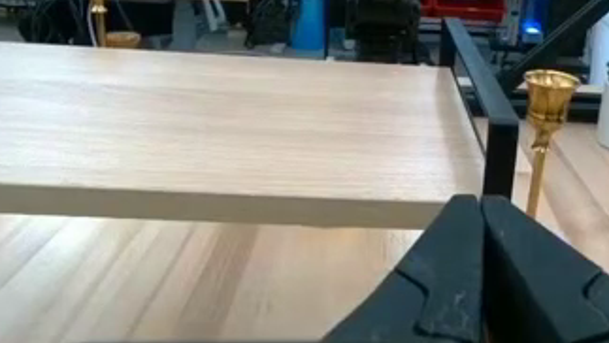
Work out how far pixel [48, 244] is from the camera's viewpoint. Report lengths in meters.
approx. 0.475 m
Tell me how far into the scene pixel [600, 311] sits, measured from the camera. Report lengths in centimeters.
approx. 6.1 cm
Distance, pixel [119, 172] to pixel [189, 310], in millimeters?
approx. 187 mm
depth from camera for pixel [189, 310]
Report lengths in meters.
approx. 0.402 m
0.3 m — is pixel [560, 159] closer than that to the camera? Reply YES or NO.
NO
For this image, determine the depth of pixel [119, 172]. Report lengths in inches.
approx. 9.2 in
